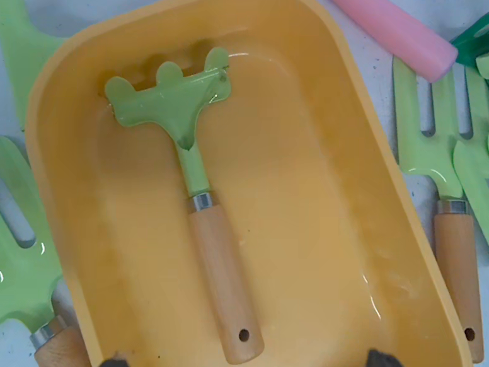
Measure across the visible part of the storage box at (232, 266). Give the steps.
Real size ≈ 16.1 cm
Edges: (81, 327), (409, 197)
Apparent size = √((409 − 81)² + (327 − 197)²) = 353 px
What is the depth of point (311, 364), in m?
0.250
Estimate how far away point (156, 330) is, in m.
0.246
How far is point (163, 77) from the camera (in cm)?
24.6
